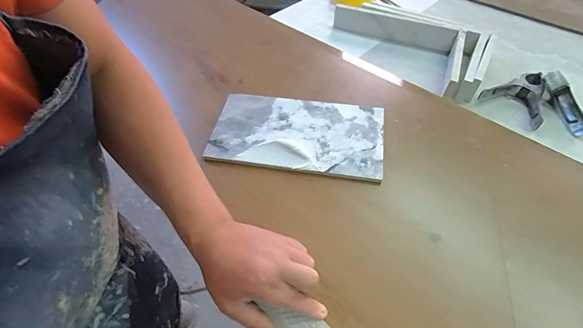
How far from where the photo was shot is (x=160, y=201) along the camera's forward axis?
0.367 metres

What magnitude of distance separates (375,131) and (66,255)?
0.434 m

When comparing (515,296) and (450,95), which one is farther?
(450,95)

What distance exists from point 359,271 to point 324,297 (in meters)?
0.057

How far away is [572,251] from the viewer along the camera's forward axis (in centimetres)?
40.5

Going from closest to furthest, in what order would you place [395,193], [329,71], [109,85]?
[109,85]
[395,193]
[329,71]

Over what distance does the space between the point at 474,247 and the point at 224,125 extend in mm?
410

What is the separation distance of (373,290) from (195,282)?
1099 millimetres

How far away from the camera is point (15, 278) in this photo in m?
0.257

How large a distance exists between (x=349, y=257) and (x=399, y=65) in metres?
0.518

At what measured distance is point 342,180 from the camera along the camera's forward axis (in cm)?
47.5

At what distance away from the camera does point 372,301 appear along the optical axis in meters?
0.377

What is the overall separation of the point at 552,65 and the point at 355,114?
527 millimetres

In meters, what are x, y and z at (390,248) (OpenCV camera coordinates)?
(0.130, 0.112, 0.421)

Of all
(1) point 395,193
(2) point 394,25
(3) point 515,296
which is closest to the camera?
(3) point 515,296

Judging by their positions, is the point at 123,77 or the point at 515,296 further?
the point at 515,296

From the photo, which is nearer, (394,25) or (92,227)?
(92,227)

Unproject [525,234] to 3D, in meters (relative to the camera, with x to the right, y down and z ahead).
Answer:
(0.308, 0.093, 0.423)

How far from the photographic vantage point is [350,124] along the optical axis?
0.535 meters

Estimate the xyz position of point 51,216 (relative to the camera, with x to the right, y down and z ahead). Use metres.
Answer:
(-0.215, 0.047, 0.288)

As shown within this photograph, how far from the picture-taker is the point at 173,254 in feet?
4.598

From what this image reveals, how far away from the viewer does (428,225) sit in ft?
1.424

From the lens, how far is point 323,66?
0.656m
